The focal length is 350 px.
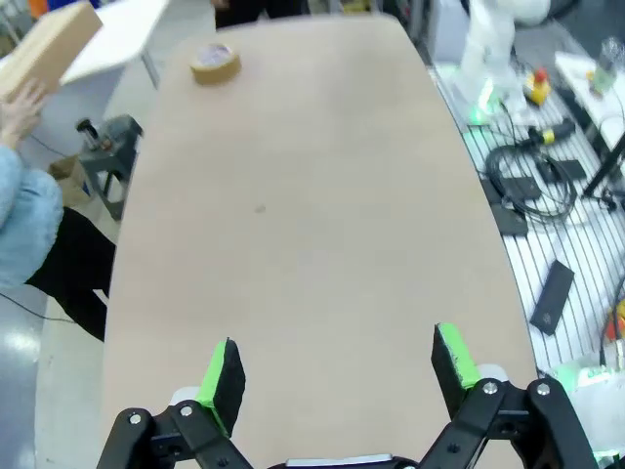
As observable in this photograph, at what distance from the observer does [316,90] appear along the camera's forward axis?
2.142ft

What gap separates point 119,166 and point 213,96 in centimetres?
96.5

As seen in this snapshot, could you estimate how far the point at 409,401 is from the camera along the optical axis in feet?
1.27

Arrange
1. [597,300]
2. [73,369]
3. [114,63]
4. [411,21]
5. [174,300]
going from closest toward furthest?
[174,300], [597,300], [114,63], [73,369], [411,21]

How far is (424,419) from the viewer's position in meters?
0.37

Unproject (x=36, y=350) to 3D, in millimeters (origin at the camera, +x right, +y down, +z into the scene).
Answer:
(-1352, 545, 1300)

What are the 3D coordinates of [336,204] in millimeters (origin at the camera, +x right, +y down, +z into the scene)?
(37, -51, 522)

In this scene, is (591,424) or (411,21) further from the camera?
(411,21)

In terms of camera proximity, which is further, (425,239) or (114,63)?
(114,63)

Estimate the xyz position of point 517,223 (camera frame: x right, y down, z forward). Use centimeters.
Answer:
(42.1, -3.3, 64.0)

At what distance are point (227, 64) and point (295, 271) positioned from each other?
463 mm

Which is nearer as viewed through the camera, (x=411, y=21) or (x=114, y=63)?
(x=114, y=63)

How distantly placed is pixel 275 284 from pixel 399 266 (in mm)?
169

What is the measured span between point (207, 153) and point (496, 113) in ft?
2.31

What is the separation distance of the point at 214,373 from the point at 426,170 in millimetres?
508

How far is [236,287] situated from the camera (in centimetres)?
46.8

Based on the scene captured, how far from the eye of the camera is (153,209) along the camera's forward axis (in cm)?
54.1

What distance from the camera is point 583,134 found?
77.0 centimetres

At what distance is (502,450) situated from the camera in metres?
0.34

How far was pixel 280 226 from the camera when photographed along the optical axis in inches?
19.99

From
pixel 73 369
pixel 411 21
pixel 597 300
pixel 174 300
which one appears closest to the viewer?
pixel 174 300

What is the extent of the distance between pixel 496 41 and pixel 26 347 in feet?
7.24

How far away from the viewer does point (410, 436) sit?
0.36 meters
